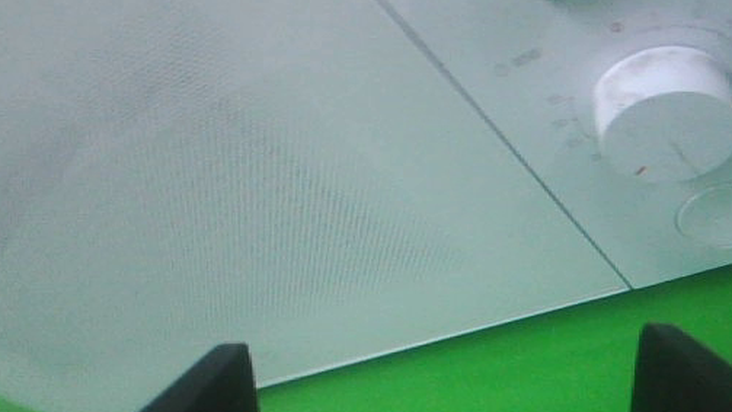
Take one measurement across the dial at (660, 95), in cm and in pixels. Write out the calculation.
Real size: about 3.8 cm
Edge pixels: (647, 50), (684, 180)
Size in the image = sqrt((684 - 647)^2 + (180 - 50)^2) = 135 px
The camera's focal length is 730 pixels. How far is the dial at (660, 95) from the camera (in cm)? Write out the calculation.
Distance from the camera = focal length * real size / size in the image = 730 * 3.8 / 135 = 20.5 cm
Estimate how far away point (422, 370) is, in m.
0.330
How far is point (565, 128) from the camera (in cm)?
21.6
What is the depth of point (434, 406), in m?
0.315
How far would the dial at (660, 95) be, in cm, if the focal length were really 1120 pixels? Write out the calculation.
Distance from the camera = focal length * real size / size in the image = 1120 * 3.8 / 135 = 31.5 cm
